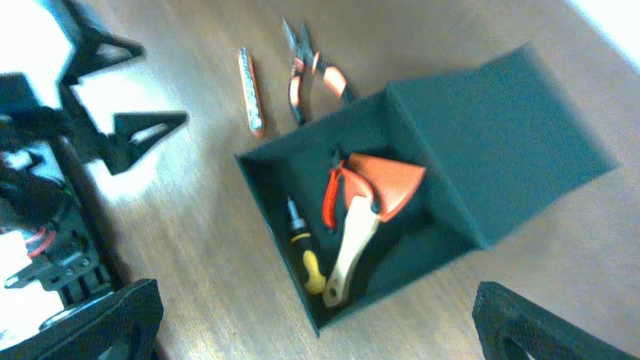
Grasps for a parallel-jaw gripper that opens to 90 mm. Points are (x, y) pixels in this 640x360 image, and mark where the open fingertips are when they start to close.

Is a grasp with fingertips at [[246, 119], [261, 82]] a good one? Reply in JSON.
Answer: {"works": false, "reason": "slips"}

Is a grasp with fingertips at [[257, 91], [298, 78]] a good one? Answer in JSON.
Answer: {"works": false, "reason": "finger_hits_object"}

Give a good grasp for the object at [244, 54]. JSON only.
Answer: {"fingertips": [[236, 94], [264, 87]]}

